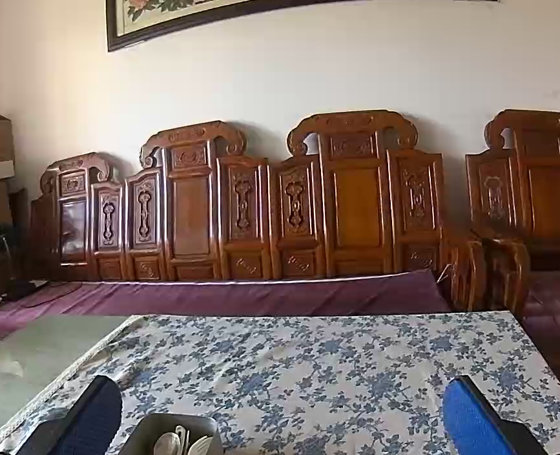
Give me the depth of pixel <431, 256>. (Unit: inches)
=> 57.5 inches
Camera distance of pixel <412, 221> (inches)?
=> 58.5 inches
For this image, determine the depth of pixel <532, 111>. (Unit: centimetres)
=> 134.6 centimetres
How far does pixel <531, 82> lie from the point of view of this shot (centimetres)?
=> 135.2 centimetres
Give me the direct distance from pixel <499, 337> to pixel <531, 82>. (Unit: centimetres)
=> 121.1 centimetres
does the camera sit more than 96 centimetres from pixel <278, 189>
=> Yes
